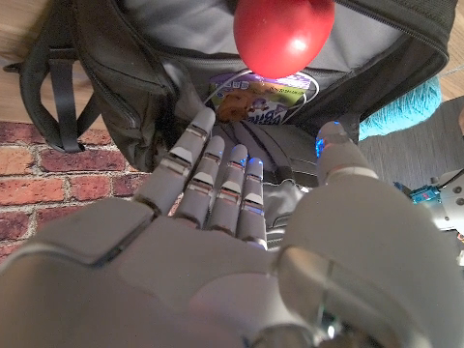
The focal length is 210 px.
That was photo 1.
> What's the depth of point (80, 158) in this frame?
23.2 in
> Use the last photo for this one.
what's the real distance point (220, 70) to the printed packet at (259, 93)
3.0 in
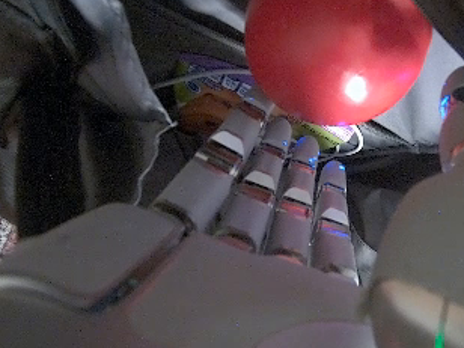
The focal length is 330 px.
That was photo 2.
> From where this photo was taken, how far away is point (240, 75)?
9.4 in
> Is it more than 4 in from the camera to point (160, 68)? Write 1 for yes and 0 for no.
1
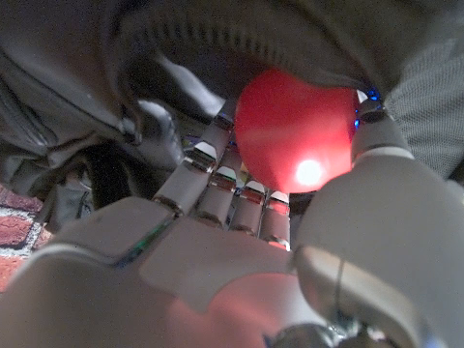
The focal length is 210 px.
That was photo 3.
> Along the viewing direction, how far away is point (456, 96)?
3.7 in
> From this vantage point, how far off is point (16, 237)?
18.8 in
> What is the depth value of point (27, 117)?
5.4 in
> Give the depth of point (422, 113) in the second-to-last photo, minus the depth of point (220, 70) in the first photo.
-2.4 in
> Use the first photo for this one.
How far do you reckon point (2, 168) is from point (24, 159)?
1.7 in
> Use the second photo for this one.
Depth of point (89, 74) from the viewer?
7.0 in
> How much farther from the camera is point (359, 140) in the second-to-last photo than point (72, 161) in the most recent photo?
2.4 in
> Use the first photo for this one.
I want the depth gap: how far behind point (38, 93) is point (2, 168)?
7.2 in
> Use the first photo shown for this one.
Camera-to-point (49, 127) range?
14.1 in
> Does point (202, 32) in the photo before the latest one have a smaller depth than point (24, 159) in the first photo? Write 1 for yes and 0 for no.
1
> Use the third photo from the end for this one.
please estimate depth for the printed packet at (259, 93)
12.6 in
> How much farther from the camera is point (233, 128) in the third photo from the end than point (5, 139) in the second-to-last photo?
1.9 in
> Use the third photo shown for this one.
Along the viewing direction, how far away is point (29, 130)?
5.6 in
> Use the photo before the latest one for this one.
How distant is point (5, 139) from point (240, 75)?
6.3 in
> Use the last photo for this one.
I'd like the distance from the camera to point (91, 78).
3.9 in
